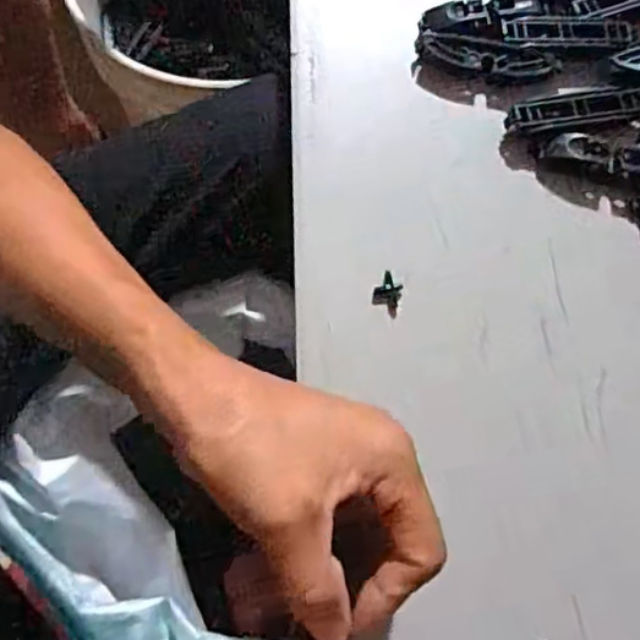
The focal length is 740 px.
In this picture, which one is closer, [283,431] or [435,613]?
[283,431]

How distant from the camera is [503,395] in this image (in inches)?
15.26

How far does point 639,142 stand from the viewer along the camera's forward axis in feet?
1.29

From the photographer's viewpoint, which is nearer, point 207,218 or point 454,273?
point 454,273

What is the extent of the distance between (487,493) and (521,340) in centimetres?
7.7

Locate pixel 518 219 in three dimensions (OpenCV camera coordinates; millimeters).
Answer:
(108, -58, 399)

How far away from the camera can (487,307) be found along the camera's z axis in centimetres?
39.5

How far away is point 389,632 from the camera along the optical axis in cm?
35.2

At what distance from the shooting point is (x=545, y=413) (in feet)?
1.26

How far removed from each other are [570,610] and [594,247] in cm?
17.1

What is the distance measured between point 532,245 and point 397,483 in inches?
6.62

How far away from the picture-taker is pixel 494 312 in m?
0.39

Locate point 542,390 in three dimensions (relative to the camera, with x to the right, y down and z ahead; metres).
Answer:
(0.112, 0.031, 0.386)

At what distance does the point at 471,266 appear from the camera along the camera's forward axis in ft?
1.31

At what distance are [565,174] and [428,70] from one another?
0.10 m

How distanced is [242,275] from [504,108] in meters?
0.20

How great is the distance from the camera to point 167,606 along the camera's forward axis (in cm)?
52.0

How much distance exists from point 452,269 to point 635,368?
103 mm

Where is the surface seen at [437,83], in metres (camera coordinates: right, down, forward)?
(0.068, -0.138, 0.408)

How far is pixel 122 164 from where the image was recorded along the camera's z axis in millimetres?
485

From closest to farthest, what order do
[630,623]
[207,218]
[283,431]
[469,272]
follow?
[283,431], [630,623], [469,272], [207,218]

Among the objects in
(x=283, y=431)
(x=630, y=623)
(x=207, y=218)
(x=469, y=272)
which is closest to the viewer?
(x=283, y=431)
